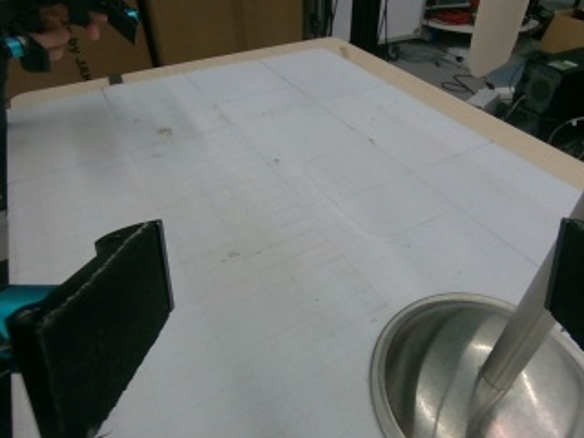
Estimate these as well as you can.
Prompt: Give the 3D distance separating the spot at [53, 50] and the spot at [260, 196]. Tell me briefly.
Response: Roughly 26.7 centimetres in a straight line.

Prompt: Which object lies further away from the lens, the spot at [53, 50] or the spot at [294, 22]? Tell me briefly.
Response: The spot at [294, 22], it's more distant.

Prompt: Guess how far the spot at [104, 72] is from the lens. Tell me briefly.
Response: Maybe 182.6 centimetres.

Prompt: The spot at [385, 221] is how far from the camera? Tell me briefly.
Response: 36.1 centimetres.

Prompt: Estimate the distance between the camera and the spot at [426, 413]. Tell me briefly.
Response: Close to 22.8 centimetres.

